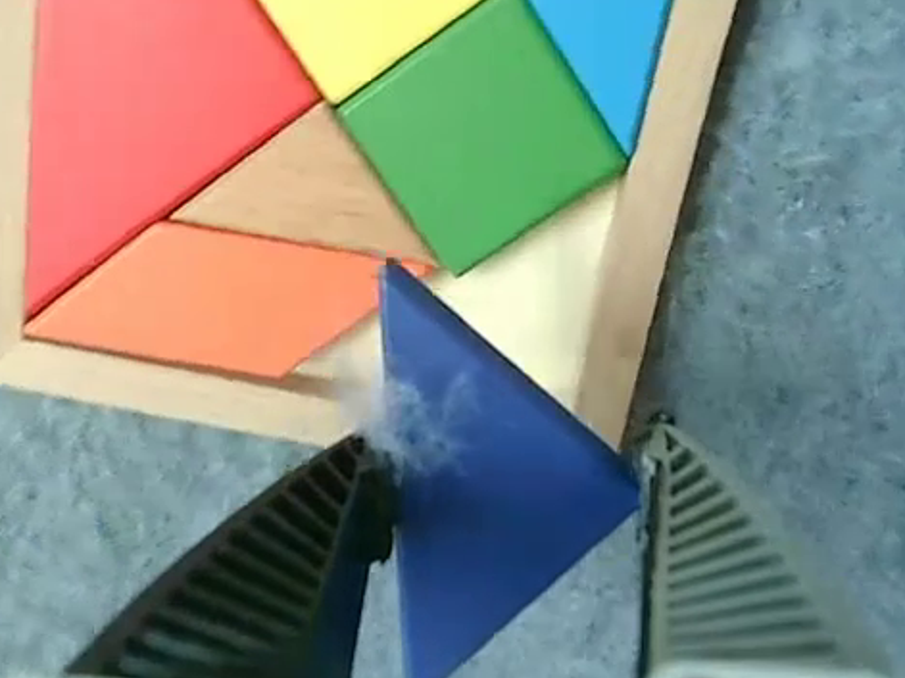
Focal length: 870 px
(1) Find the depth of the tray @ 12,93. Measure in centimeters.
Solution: 14.3cm
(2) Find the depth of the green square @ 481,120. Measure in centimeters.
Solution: 13.6cm
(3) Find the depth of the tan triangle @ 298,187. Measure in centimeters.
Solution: 14.3cm
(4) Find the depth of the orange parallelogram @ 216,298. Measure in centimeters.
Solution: 15.1cm
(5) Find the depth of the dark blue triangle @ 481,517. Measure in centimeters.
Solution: 11.8cm
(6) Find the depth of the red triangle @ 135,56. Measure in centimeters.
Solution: 13.8cm
